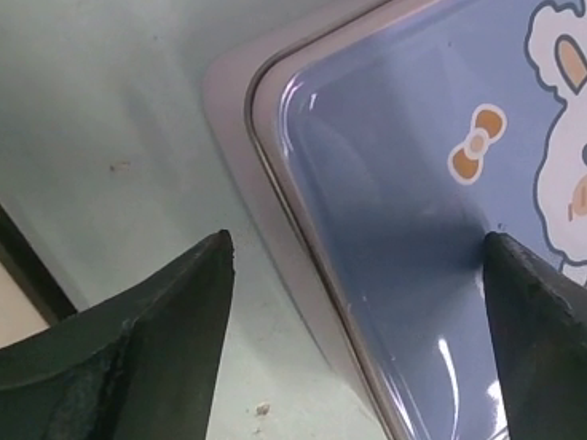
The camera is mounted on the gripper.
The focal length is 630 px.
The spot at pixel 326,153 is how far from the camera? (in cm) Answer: approx. 12.1 centimetres
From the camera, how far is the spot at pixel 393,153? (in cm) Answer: approx. 12.8 centimetres
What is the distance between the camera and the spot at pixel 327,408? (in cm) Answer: approx. 20.4 centimetres
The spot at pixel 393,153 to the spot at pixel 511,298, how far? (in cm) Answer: approx. 3.7 centimetres
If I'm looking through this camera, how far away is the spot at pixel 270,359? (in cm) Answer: approx. 19.1 centimetres
